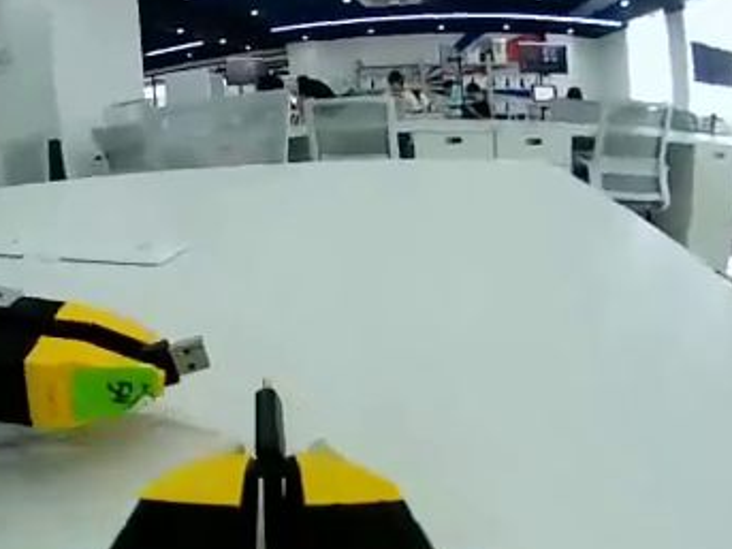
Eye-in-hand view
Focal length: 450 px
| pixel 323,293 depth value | 27.7 centimeters. |
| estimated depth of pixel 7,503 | 10.1 centimeters. |
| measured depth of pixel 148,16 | 433.0 centimeters. |
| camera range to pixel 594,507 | 11.5 centimeters. |
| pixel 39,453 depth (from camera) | 12.7 centimeters. |
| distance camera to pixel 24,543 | 8.9 centimeters. |
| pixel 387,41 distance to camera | 516.9 centimeters. |
